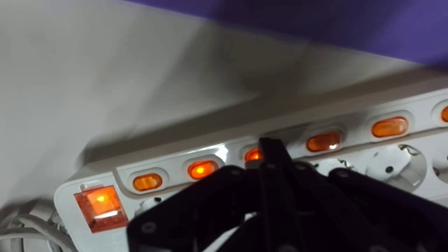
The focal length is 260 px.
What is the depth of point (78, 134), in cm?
21.7
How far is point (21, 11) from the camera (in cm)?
19.1
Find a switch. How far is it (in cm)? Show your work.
Position in the image: (324, 141)
Opposite edges: (306, 145), (340, 138)
Size in pixels = √((340 - 306)² + (145 - 138)²) = 35 px
Physical size ≈ 2.3 cm
Distance from the camera = focal length · physical size / size in pixels = 260 · 2.3 / 35 = 17.1 cm
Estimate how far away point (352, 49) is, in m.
0.189
